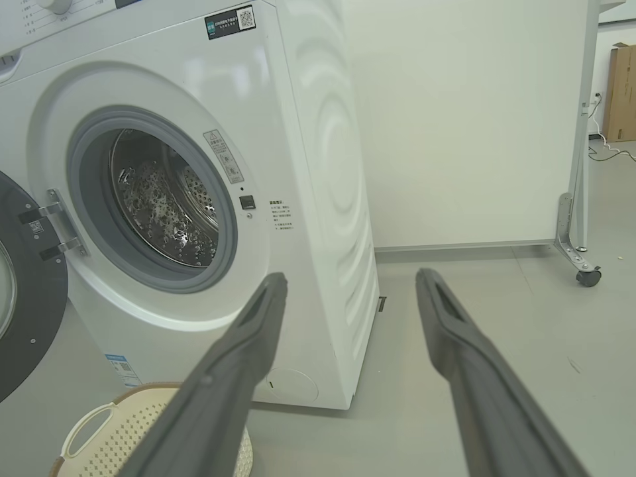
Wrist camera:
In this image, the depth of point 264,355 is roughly 3.6 inches.
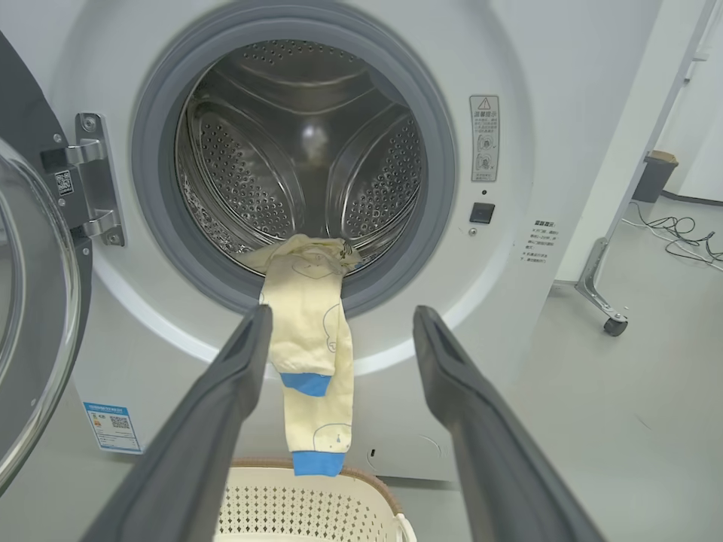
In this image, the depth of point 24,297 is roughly 10.6 inches.
